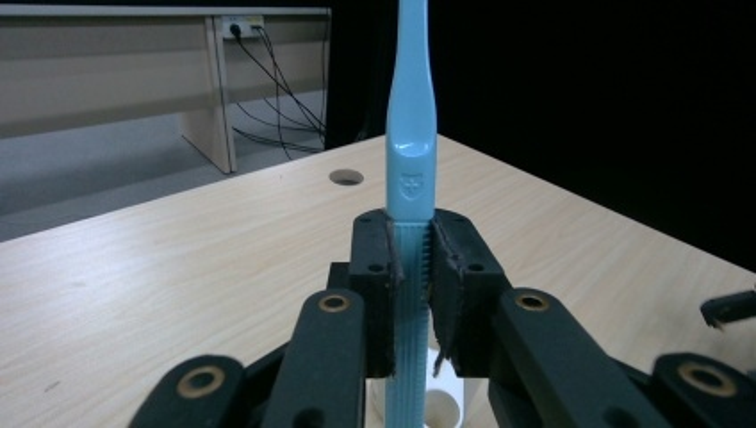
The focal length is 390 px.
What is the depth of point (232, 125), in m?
1.673
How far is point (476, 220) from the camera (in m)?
0.477
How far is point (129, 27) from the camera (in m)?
1.165
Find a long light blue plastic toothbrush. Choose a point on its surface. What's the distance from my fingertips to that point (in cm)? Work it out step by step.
Where the fingertips would meet: at (411, 240), depth ≈ 11.4 cm
Long light blue plastic toothbrush: at (410, 120), depth ≈ 9.3 cm
Forward = object depth - fingertip depth = 9.3 - 11.4 = -2.1 cm
Right of the fingertips ≈ -0.2 cm
Down from the fingertips ≈ -3.0 cm
Straight-line distance = √(forward² + right² + down²) = √((-2.1)² + (-0.2)² + (-3.0)²) = 3.7 cm
